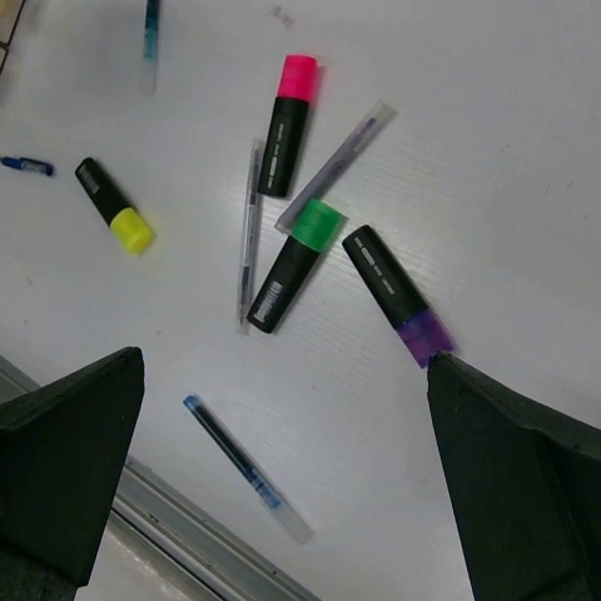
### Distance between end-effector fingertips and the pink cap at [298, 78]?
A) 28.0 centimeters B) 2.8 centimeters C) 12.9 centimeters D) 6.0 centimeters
A

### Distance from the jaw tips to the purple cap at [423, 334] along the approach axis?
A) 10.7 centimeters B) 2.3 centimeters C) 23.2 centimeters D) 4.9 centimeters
A

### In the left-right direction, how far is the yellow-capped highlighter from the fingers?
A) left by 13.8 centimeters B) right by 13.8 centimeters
A

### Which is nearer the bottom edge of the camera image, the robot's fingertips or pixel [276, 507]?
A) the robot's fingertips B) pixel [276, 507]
B

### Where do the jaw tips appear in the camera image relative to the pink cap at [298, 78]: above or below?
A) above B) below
B

